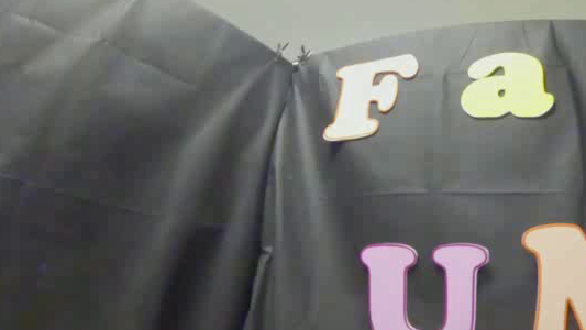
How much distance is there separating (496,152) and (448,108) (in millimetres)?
187

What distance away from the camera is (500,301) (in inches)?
22.56

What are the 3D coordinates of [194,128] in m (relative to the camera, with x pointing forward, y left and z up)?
(0.958, 0.271, 0.123)

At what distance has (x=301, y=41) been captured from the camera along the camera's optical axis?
4.347ft

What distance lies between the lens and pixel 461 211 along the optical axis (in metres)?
0.700

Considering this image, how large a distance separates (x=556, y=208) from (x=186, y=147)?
88.3 cm

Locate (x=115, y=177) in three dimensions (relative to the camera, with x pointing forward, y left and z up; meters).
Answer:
(0.764, 0.411, -0.007)

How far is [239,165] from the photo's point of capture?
1047 millimetres

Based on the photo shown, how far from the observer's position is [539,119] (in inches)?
26.30

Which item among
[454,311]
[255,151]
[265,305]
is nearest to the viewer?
[454,311]

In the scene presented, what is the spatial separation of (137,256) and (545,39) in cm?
116.2

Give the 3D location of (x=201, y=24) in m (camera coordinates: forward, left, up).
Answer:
(1.038, 0.314, 0.513)

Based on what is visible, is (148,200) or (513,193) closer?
(513,193)

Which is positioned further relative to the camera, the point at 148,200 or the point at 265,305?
the point at 265,305

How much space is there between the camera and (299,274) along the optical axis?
2.958 feet

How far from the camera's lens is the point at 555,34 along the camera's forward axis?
2.367 ft

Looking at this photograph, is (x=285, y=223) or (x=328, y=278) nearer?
(x=328, y=278)

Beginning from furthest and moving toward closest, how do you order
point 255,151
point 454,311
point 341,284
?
point 255,151 > point 341,284 > point 454,311

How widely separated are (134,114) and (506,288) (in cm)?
95.2

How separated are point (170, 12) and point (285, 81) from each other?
1.644 feet

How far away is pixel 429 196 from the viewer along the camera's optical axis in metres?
0.762

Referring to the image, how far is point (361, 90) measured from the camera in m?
1.017

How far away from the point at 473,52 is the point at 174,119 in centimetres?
79.7
